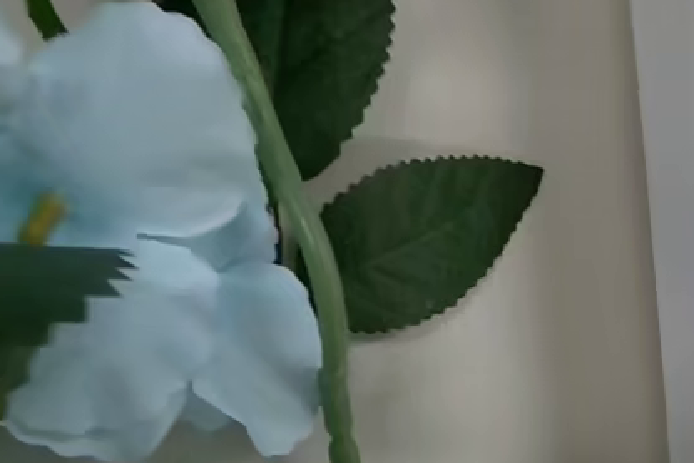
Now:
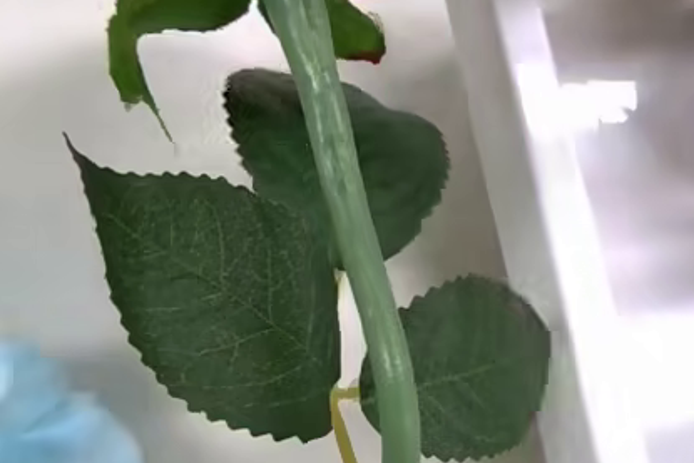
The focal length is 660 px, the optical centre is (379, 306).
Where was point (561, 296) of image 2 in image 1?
out of view
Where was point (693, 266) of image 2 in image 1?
out of view
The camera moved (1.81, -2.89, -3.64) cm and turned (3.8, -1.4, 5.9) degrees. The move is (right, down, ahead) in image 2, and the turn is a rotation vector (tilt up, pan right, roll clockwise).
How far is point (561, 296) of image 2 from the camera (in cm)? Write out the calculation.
Same point in image 1: out of view, so can't triangulate
Depth ≈ 14.4 cm
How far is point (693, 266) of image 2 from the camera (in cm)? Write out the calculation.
Same point in image 1: out of view, so can't triangulate
Depth ≈ 18.9 cm
